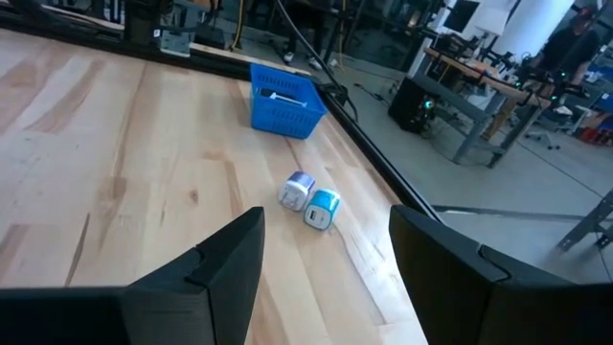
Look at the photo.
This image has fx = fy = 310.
Along the gripper's pointing direction, would the teal charger lie beyond a 30 cm advance? no
Sideways, where's the blue basket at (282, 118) compared to the fingertips (centimeters)? Roughly is fine. Use signs: + is left. 5
How far is it, along the gripper's heading, from the fingertips to the blue basket (centimeters)? Roughly is fine. 37
